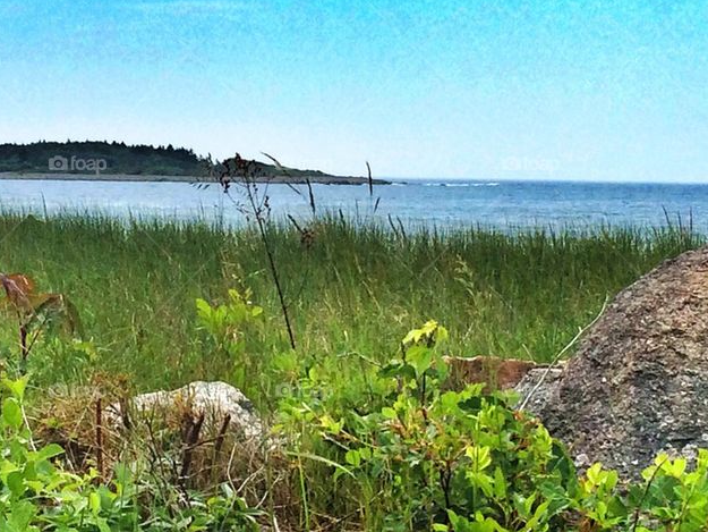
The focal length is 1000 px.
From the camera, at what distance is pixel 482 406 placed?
8.95 ft

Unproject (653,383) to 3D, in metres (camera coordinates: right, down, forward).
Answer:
(0.89, 0.35, 3.07)

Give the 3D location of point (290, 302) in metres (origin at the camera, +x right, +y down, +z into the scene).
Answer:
(-0.39, 0.22, 6.13)

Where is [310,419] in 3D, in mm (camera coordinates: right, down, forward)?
(-132, 465, 3050)

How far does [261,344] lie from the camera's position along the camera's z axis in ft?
15.8

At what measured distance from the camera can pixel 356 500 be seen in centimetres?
295

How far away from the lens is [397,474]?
2699 millimetres

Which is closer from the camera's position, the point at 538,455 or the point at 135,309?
the point at 538,455

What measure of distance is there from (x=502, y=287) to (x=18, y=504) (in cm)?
654

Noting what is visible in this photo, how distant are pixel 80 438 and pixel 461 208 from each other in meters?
68.0

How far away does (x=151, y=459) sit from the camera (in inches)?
107

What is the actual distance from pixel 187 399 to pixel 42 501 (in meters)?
0.72

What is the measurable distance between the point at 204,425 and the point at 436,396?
0.81 metres

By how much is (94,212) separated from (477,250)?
5.85 m

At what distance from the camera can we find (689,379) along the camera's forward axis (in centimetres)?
306

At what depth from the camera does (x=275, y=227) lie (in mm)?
11277

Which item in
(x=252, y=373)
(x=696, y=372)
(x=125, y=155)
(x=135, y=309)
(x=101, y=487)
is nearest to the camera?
(x=101, y=487)

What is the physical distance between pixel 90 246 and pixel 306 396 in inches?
284

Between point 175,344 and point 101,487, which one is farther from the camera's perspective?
point 175,344

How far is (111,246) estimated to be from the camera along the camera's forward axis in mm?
10042

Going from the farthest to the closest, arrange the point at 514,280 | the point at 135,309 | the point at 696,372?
1. the point at 514,280
2. the point at 135,309
3. the point at 696,372

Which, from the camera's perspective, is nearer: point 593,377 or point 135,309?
point 593,377

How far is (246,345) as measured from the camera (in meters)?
4.57
